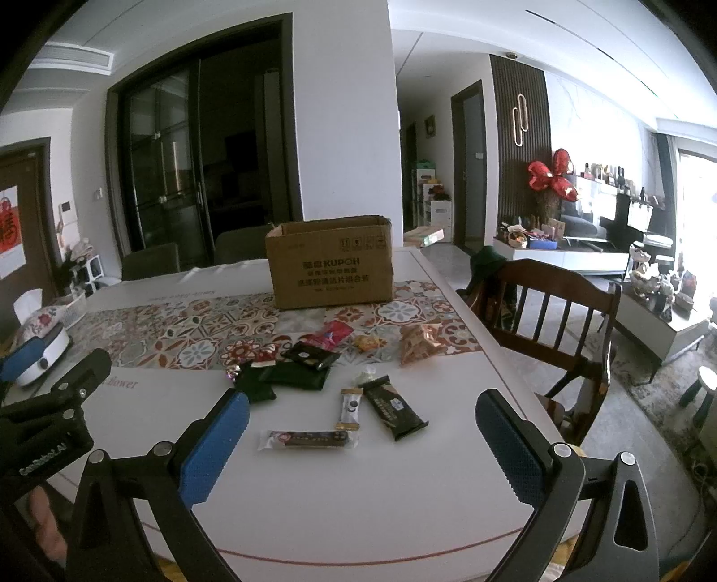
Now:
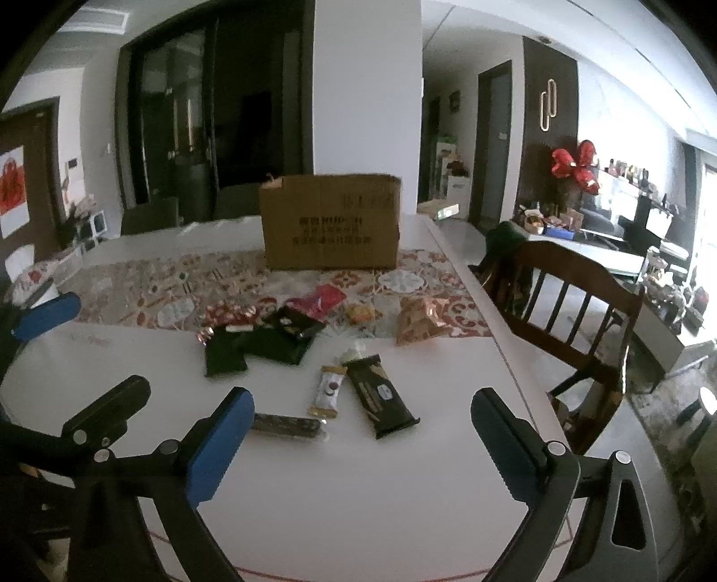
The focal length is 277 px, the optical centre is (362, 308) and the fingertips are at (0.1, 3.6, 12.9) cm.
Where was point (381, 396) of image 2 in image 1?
[394, 407]
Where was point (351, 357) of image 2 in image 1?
[364, 380]
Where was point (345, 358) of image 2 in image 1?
[360, 381]
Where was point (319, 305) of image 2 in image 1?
[330, 338]
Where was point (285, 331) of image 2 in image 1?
[304, 363]
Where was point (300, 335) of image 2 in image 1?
[319, 366]
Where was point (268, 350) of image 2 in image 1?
[292, 380]
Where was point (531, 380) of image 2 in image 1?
[519, 382]
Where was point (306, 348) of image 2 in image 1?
[325, 376]
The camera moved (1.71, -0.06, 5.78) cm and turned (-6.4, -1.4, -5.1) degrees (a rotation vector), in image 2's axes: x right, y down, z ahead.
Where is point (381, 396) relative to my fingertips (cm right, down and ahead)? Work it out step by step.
Same point in image 1: (394, 407)
Lens distortion: too large to triangulate
Depth ≈ 24.5 cm
Right of the camera ≈ 1.7 cm
Down from the camera ≈ 8.1 cm
From the fingertips = (right, down, depth) - fingertips = (1.7, 8.1, 24.5) - (0.1, 3.6, 12.9) = (1.6, 4.5, 11.6) cm
Would the fingertips close on that exact spot? no
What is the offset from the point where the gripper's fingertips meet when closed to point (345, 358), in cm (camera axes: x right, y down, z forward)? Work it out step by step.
Same point in image 1: (360, 381)
Lens distortion: small
Without the rotation = (360, 381) rotated by (6.4, 1.4, 5.1) degrees = (362, 349)
Shift in x = 362 - 345 = 17 px
Pixels from centre = 362 - 362 = 0 px
Depth = (focal length · move right - pixels from centre · move ahead) / shift = (277 · 1.71 - 0 · 5.78) / 17 = (473.67 - 0) / 17 = 473.67 / 17 = 27.9 cm
Right of the camera = (x - centre x) · depth / focal length = (345 - 362) · 27.9 / 277 = -1.7 cm
Down from the camera = (y - centre y) · depth / focal length = (358 - 308) · 27.9 / 277 = 5.0 cm
From the fingertips = (right, down, depth) - fingertips = (-1.7, 5.0, 27.9) - (0.1, 3.6, 12.9) = (-1.8, 1.4, 15.0) cm
Would the fingertips close on that exact spot? no
